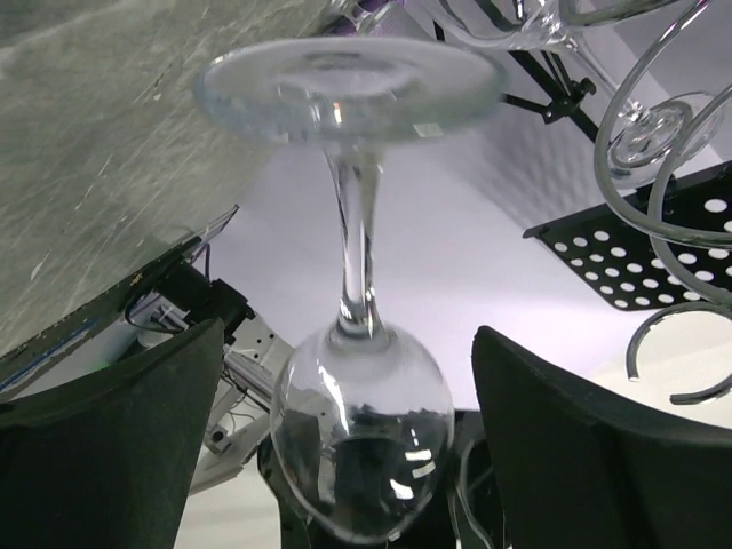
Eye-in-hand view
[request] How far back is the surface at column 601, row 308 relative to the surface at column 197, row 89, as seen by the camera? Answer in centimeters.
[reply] 64.6 cm
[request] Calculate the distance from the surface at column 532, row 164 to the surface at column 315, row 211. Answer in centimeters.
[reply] 43.8 cm
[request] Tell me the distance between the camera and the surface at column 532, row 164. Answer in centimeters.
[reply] 86.4 cm
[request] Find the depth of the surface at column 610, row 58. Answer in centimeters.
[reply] 77.8 cm
